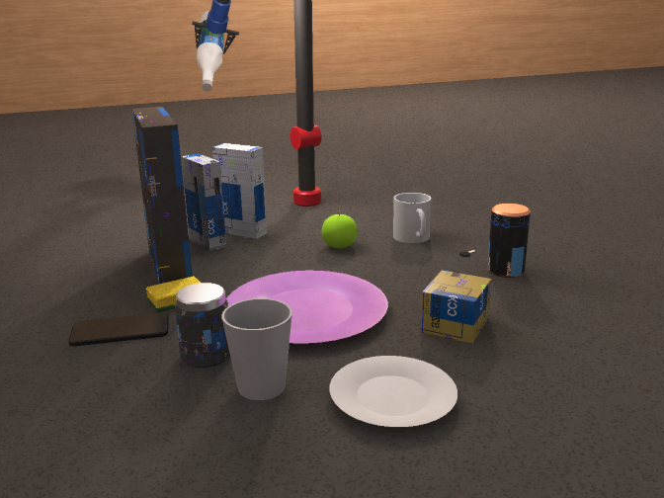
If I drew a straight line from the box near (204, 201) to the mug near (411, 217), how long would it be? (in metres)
0.42 m

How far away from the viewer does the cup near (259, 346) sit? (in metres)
0.82 m

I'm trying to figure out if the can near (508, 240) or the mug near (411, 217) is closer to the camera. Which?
the can

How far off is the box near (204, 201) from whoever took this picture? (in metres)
1.32 m

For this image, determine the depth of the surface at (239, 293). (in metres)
1.13 m

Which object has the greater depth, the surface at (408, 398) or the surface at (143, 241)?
the surface at (143, 241)

